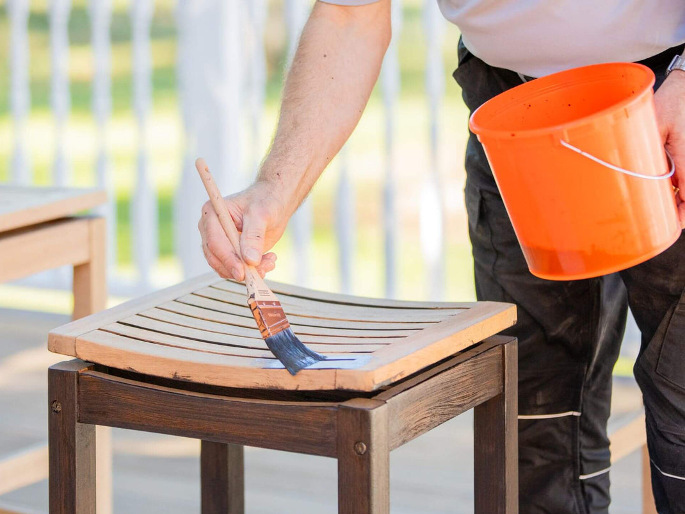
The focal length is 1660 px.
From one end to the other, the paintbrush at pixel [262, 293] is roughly 24 cm.
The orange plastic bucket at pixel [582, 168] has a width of 21 cm.
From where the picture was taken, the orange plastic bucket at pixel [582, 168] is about 165 cm away.
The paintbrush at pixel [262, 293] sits 176 cm from the camera.
